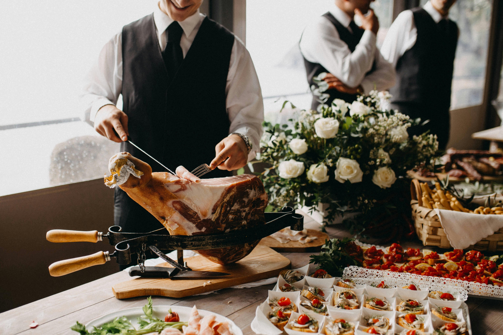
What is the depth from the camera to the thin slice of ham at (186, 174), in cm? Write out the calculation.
Opposite edges: (177, 167), (198, 182)
Real size across the view ≈ 8.9 cm
Size in pixels = sqrt((198 - 177)^2 + (182 - 167)^2) = 26 px
Focal length ≈ 360 px
Depth = focal length * real size / size in pixels = 360 * 8.9 / 26 = 123.2 cm
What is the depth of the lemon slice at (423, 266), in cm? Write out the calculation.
Opposite edges: (415, 266), (431, 266)
Real size across the view ≈ 6.0 cm
Size in pixels = 431 - 415 = 16 px
Depth = focal length * real size / size in pixels = 360 * 6.0 / 16 = 135.0 cm
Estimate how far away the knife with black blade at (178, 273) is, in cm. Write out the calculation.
Opposite edges: (129, 269), (227, 275)
Real size across the view ≈ 33.7 cm
Size in pixels = sqrt((227 - 129)^2 + (275 - 269)^2) = 98 px
Depth = focal length * real size / size in pixels = 360 * 33.7 / 98 = 123.8 cm
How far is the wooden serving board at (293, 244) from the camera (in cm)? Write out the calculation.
Opposite edges: (261, 240), (329, 239)
Real size across the view ≈ 29.1 cm
Size in pixels = sqrt((329 - 261)^2 + (240 - 239)^2) = 68 px
Depth = focal length * real size / size in pixels = 360 * 29.1 / 68 = 154.1 cm
